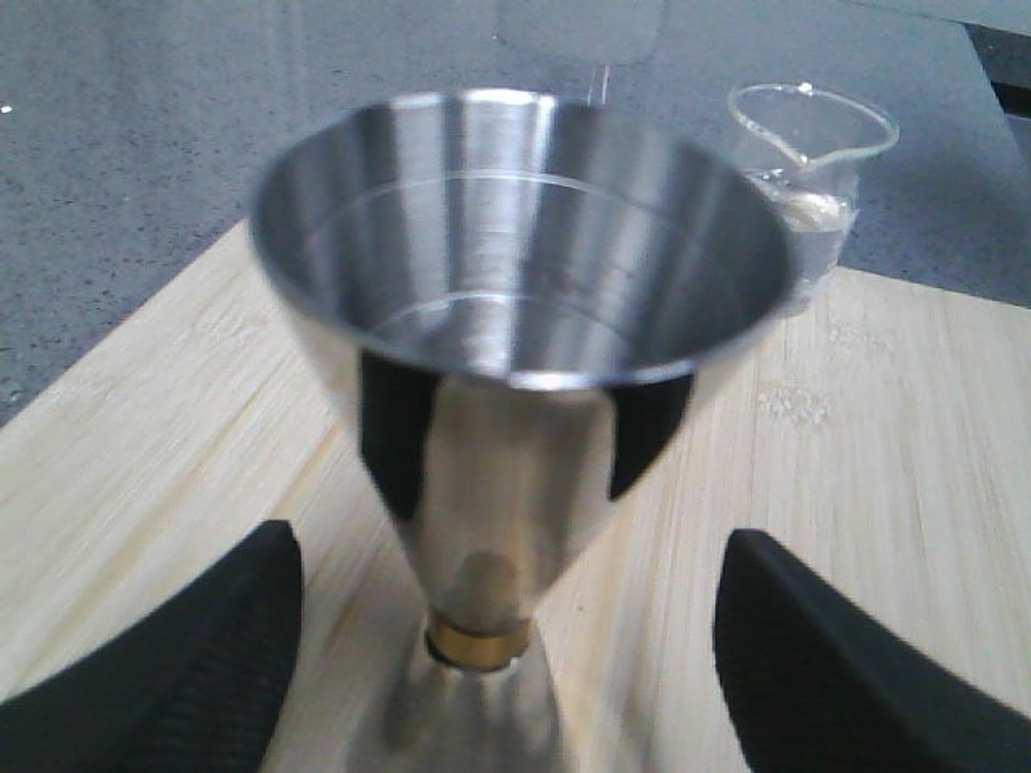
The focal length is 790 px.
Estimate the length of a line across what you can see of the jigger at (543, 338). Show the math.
True size ~ 4.2 cm
Endpoints: (347, 425), (783, 233)
Apparent size = sqrt((783 - 347)**2 + (425 - 233)**2) = 476 px
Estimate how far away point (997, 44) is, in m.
0.643
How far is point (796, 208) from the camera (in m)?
0.237
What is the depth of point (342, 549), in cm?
17.5
